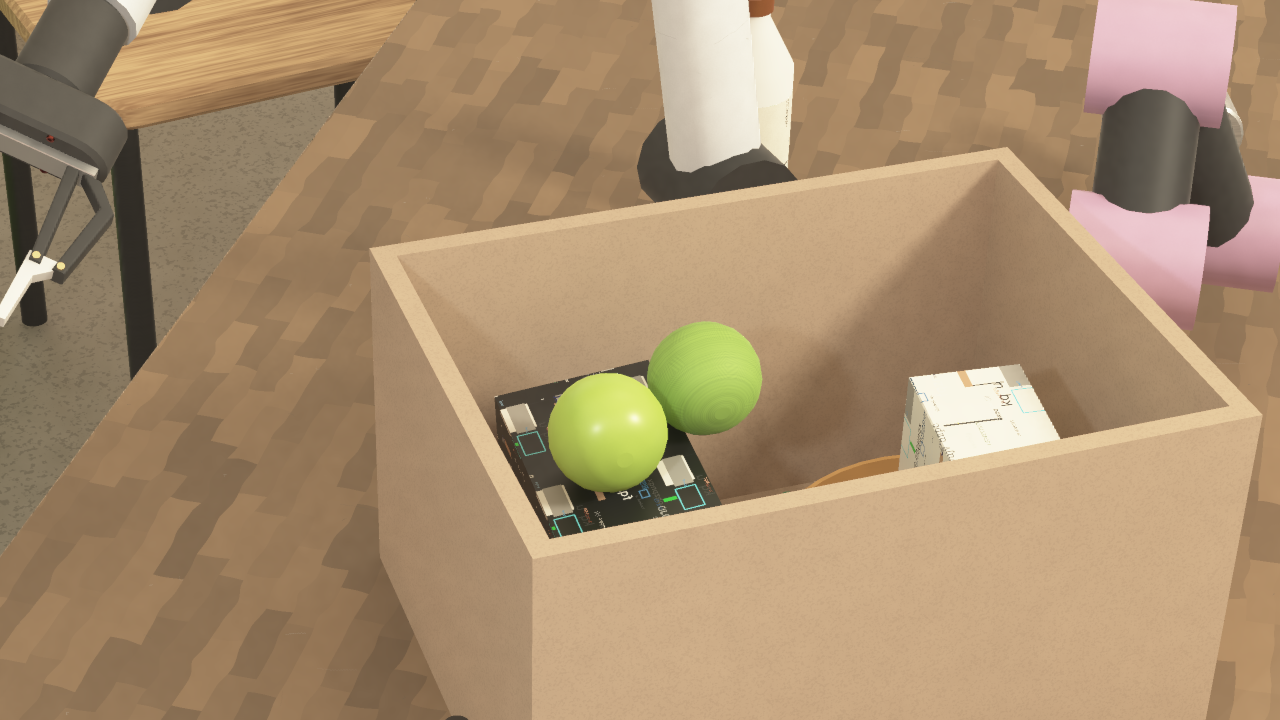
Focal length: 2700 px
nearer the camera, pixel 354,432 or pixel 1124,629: pixel 1124,629
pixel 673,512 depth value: 4.8 feet
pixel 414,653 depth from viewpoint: 5.2 feet
